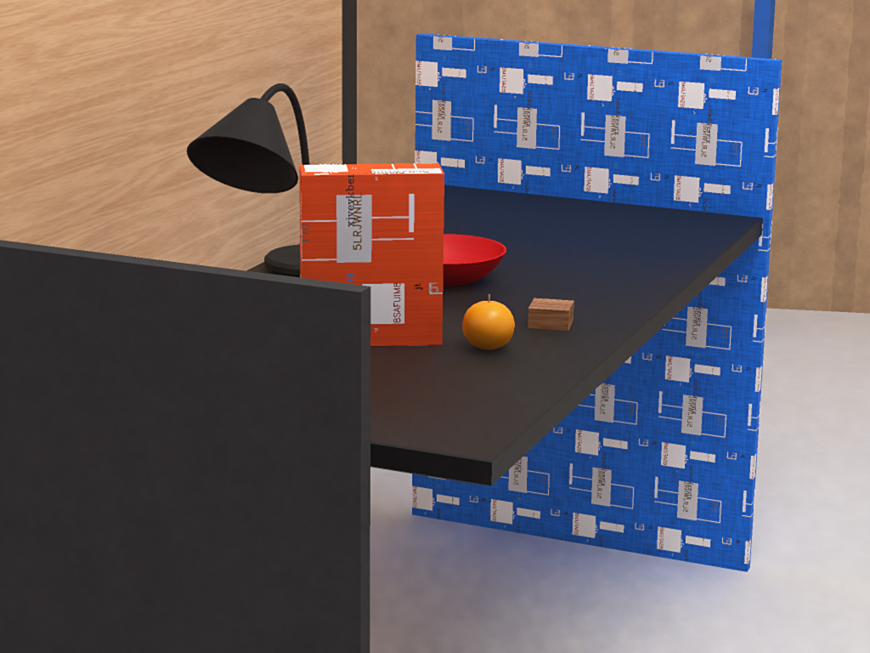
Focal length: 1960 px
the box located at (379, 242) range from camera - 2.4 m
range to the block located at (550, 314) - 2.5 m
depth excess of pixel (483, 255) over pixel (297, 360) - 1.1 m
